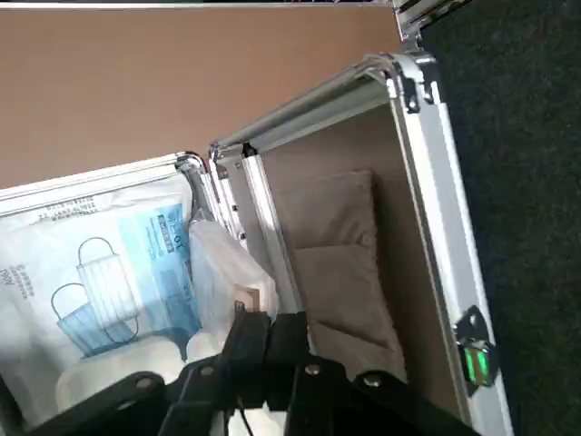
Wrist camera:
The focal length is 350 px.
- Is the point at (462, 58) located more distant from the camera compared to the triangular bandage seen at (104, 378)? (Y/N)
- Y.
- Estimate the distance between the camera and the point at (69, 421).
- 8.1 cm.
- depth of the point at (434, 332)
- 17.0 cm.
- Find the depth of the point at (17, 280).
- 21.2 cm.
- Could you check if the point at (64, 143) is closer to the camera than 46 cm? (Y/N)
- Y.
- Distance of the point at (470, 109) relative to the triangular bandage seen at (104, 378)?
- 63.7 cm.
